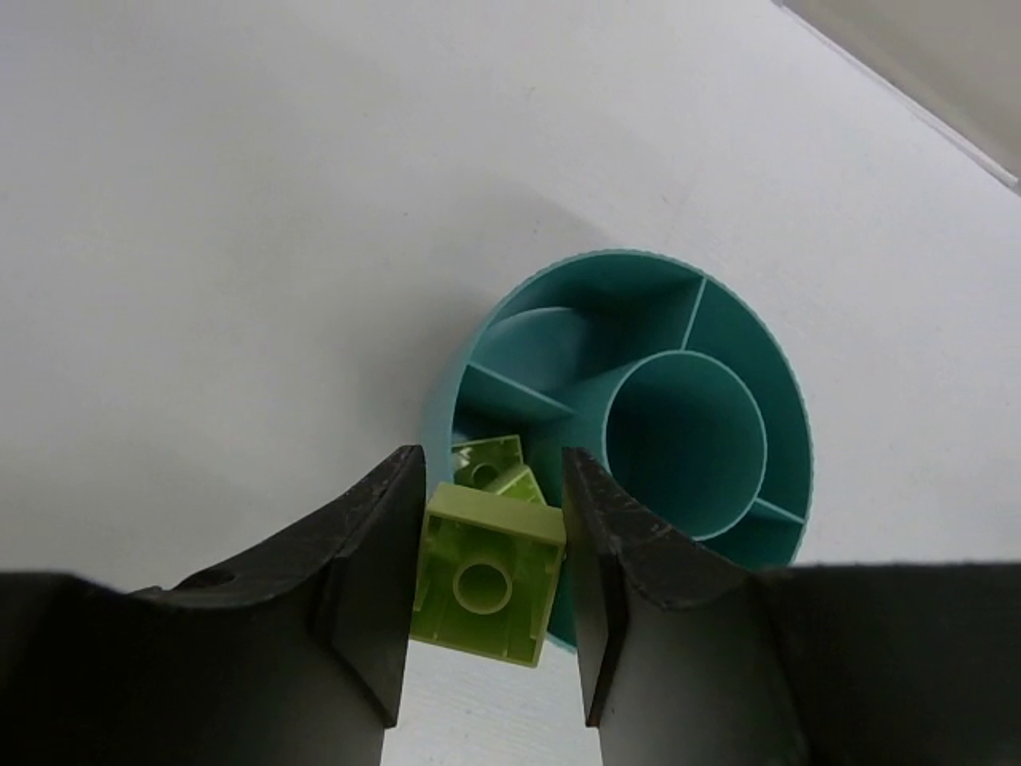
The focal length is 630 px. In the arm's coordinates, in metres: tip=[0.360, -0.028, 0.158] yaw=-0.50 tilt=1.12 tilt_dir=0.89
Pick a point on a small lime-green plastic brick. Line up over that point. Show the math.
Small lime-green plastic brick: at (487, 580)
Spot straight below the gripper: (396, 489)
Gap right in the picture ≈ -0.003 m
Gap up in the picture ≈ -0.027 m
Picture right, in the arm's axes = (cos(yaw), sin(yaw)) = (cos(-0.50), sin(-0.50)) = (0.878, -0.479)
Picture up, in the arm's axes = (-sin(yaw), cos(yaw)) = (0.479, 0.878)
Move = gap right · picture right + gap up · picture up = -0.003 · (0.878, -0.479) + (-0.027) · (0.479, 0.878) = (-0.016, -0.022) m
New position = tip + move = (0.360, -0.028) + (-0.016, -0.022) = (0.344, -0.050) m
Distance to move = √((-0.016)² + (-0.022)²) = 0.027 m
Lined up before the move (within 0.02 m)? 0.027 ≥ 0.02, so no
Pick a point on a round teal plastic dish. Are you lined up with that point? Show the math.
Round teal plastic dish: at (750, 342)
Spot straight below the gripper: (396, 489)
Gap right in the picture ≈ 0.131 m
Gap up in the picture ≈ 0.057 m
Picture right, in the arm's axes = (cos(yaw), sin(yaw)) = (cos(-0.50), sin(-0.50)) = (0.878, -0.479)
Picture up, in the arm's axes = (-sin(yaw), cos(yaw)) = (0.479, 0.878)
Move = gap right · picture right + gap up · picture up = 0.131 · (0.878, -0.479) + 0.057 · (0.479, 0.878) = (0.142, -0.013) m
New position = tip + move = (0.360, -0.028) + (0.142, -0.013) = (0.502, -0.041) m
Distance to move = √(0.142² + (-0.013)²) = 0.143 m
Lined up (within 0.02 m)? 0.143 ≥ 0.02, so no
